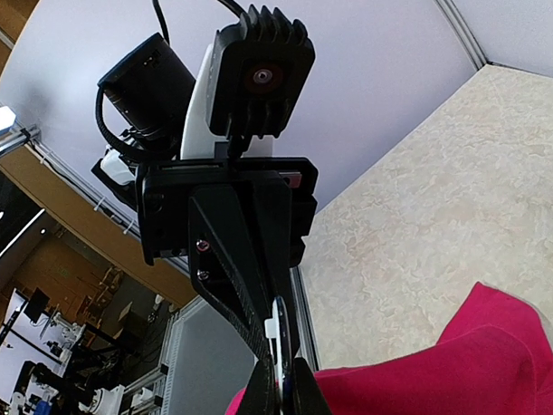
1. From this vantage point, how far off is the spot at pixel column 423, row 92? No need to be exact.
70 cm.
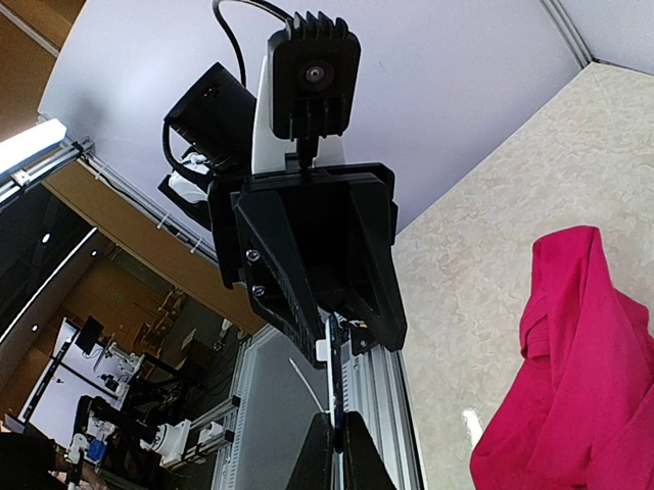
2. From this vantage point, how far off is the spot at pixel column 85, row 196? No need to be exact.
145 cm.
